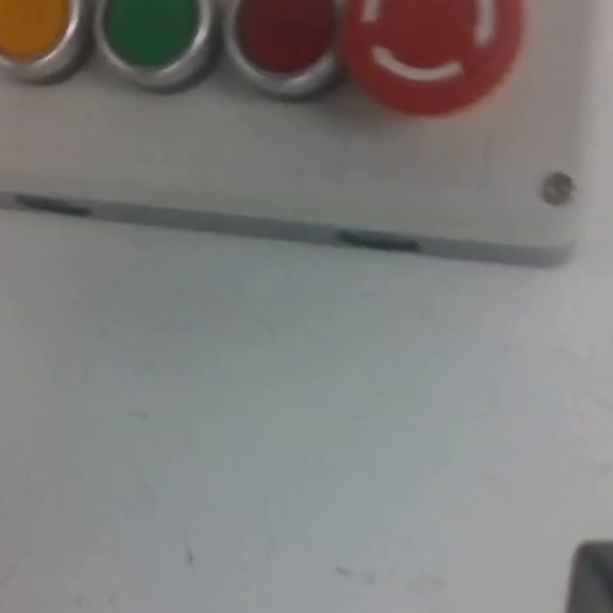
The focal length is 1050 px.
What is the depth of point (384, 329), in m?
0.32
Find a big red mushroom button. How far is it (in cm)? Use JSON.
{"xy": [428, 54], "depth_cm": 23.2}
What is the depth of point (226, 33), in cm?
25.5
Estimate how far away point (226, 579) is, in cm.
32.6
